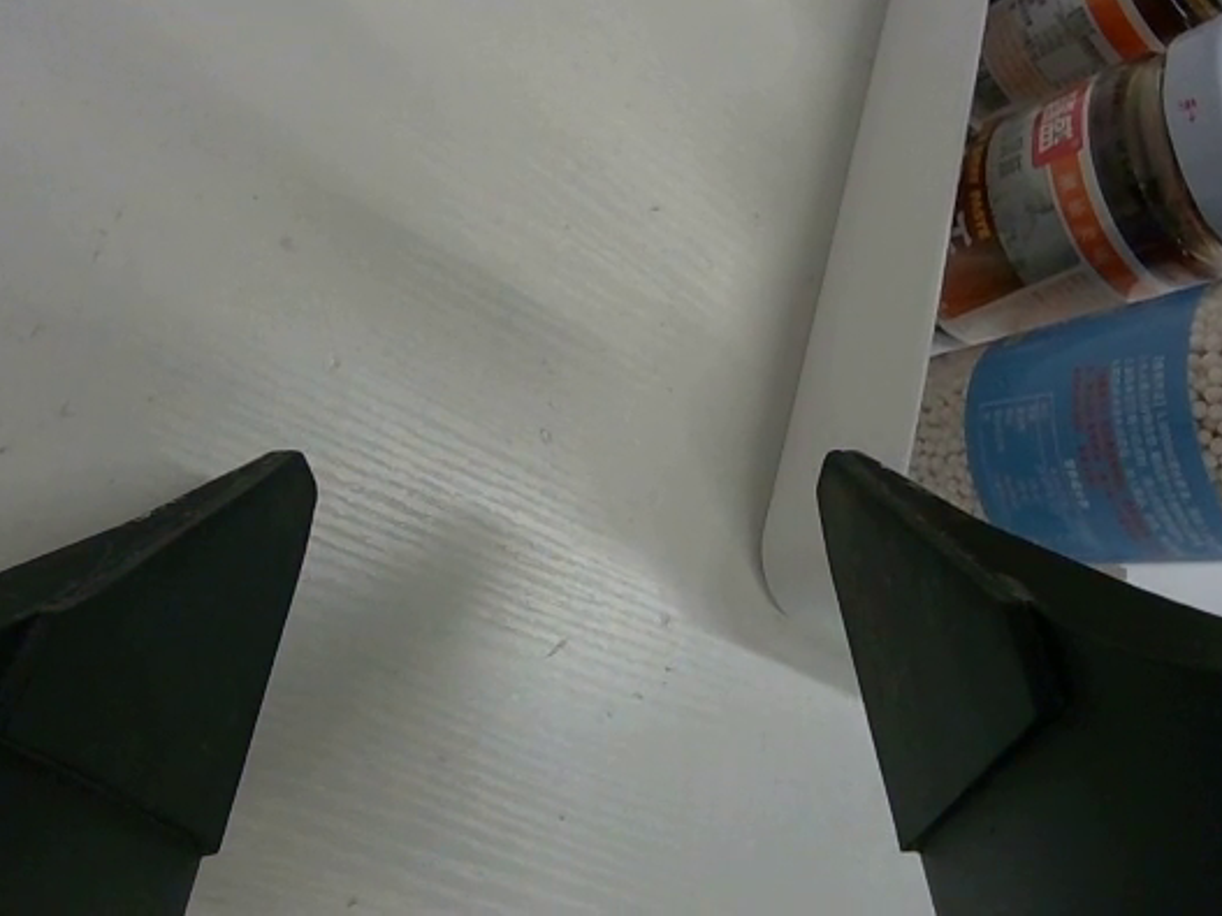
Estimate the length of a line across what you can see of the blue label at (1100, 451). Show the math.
True size ≈ 5.3 cm
Edges: (1074, 324), (1123, 562)
Apparent size = √((1123 - 1074)² + (562 - 324)²) = 243 px
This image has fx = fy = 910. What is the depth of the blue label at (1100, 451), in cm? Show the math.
Depth = focal length · true size / apparent size = 910 · 5.3 / 243 = 19.8 cm
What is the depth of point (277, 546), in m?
0.134
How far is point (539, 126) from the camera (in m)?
0.217
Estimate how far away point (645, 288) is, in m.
0.224
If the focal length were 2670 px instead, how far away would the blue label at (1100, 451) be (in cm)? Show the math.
Depth = focal length · true size / apparent size = 2670 · 5.3 / 243 = 58.2 cm
